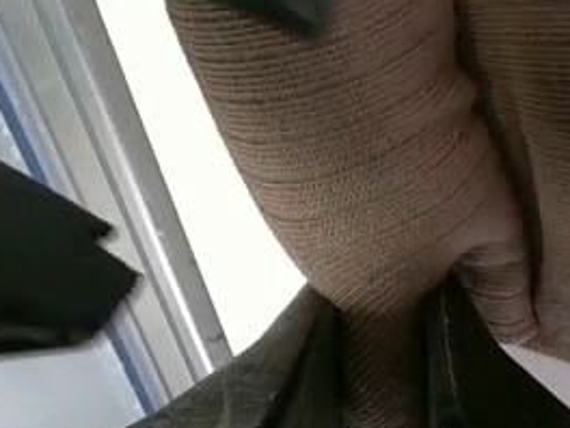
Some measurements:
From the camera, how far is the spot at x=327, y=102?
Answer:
about 4.4 inches
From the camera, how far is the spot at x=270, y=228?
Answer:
about 5.2 inches
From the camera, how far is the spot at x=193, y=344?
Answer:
about 11.3 inches
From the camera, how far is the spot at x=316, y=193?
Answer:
about 4.7 inches
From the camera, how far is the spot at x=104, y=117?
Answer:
about 9.7 inches
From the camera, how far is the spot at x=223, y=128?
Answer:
about 4.9 inches
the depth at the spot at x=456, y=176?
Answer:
about 4.7 inches
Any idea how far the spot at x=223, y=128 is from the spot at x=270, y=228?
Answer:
about 0.7 inches
